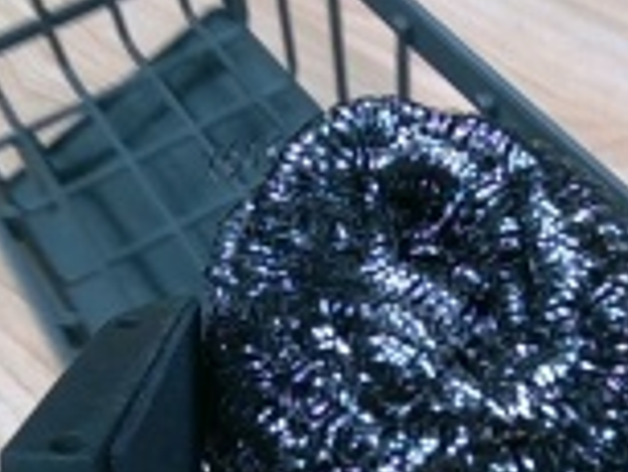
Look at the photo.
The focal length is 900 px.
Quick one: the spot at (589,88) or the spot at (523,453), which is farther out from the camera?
The spot at (589,88), it's more distant.
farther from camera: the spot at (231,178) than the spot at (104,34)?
No.
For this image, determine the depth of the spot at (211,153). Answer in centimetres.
The spot at (211,153) sits about 25.7 cm away.
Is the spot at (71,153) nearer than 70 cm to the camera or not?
Yes.
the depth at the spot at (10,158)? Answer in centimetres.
About 28.5 cm.
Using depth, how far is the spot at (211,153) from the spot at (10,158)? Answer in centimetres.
About 7.0 cm.
